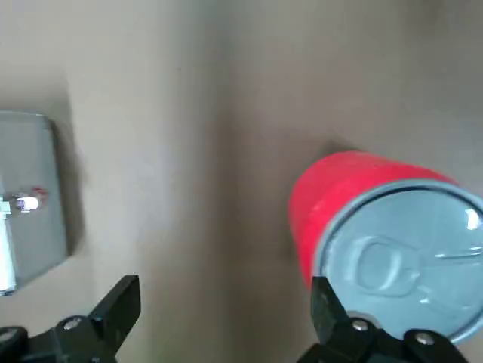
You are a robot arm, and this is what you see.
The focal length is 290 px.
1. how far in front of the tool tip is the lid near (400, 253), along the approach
4.3 in forward.
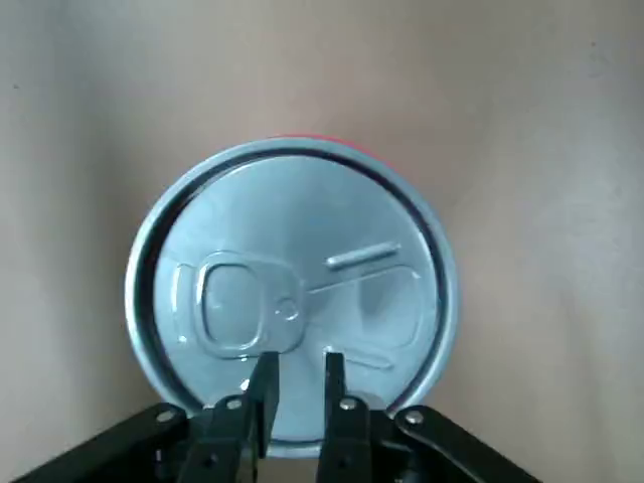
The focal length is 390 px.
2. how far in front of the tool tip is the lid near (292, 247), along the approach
1.9 in forward.
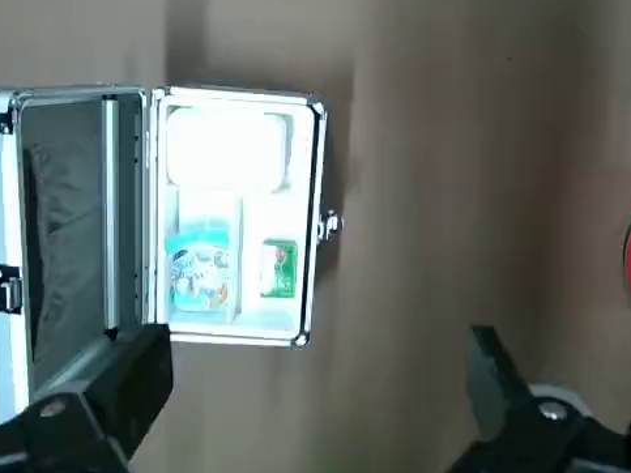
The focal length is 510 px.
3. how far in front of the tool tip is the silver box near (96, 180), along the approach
11.2 in forward.
